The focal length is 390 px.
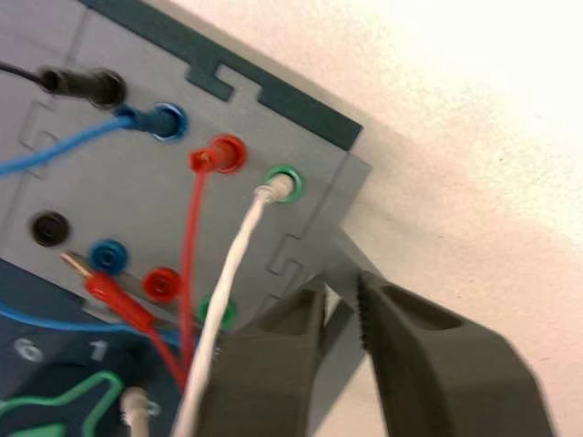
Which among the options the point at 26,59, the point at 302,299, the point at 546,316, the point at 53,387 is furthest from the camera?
the point at 546,316

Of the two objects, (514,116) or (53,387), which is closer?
(53,387)

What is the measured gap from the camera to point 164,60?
0.426 ft

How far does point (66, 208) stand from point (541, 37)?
0.242 m

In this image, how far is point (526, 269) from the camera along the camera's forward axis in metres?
0.229

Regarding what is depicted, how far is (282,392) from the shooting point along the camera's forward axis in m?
0.070

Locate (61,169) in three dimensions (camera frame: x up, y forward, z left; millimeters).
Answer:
(18, 144, 82)

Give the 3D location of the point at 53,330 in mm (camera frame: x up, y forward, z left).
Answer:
(-45, 161, 94)

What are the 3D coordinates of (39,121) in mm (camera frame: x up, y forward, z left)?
(34, 141, 87)

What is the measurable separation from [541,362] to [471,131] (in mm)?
161

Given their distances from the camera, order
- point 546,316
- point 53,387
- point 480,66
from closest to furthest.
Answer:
1. point 53,387
2. point 480,66
3. point 546,316

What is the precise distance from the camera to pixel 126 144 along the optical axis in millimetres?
140

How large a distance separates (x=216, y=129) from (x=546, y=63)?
0.185 meters

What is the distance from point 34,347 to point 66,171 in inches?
2.96

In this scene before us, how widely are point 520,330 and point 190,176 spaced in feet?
0.741

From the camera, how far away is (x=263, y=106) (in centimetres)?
13.1

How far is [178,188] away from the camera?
14.2cm

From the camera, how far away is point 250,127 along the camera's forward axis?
13.4 cm

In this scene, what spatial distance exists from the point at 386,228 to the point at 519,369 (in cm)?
16.2

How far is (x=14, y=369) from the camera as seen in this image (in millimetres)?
166

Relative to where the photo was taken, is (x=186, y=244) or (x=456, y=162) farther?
(x=456, y=162)

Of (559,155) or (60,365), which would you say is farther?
(559,155)

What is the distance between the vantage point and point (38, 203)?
0.486 feet
